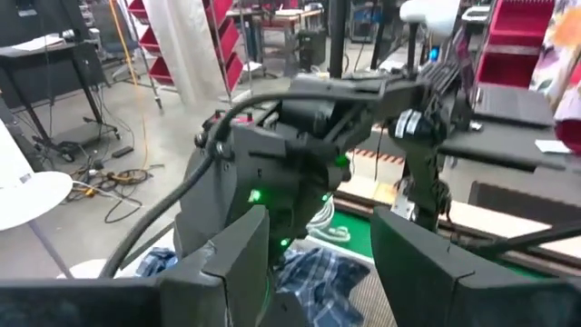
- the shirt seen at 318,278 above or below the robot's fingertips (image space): Below.
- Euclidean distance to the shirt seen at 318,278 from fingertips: 0.329 metres.
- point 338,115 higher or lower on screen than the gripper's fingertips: Higher.
